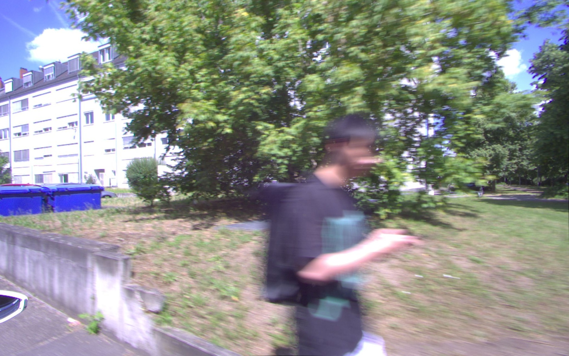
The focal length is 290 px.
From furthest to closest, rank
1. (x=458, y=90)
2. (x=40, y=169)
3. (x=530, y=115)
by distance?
(x=40, y=169)
(x=530, y=115)
(x=458, y=90)

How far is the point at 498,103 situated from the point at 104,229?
6.60 meters

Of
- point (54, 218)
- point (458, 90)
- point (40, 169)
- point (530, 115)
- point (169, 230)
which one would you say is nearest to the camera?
point (458, 90)

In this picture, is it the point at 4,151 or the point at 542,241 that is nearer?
the point at 542,241

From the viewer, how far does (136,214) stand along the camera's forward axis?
6032 millimetres

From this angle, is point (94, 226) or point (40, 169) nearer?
point (94, 226)

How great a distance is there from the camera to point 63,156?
109ft

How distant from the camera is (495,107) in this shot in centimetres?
507

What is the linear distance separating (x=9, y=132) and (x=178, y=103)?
51.0 metres

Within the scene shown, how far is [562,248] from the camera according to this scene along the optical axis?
407cm

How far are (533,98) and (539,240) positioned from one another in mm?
2185

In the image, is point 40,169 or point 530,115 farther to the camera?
point 40,169

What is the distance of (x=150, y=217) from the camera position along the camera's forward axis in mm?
5546

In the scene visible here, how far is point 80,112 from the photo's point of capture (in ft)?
103

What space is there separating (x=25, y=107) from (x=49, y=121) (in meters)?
6.75

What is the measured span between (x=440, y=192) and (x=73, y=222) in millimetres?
6200

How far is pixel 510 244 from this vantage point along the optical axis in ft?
13.8

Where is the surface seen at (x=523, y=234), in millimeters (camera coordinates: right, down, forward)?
(3880, 792, 4724)

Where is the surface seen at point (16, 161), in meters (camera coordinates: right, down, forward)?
(-35.50, -2.73, 38.42)

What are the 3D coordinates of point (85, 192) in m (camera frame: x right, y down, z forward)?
(-5.35, 0.22, 7.80)

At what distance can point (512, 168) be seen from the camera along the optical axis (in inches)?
1220

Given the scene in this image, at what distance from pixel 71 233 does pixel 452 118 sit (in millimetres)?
6985

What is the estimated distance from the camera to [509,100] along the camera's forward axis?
504 cm
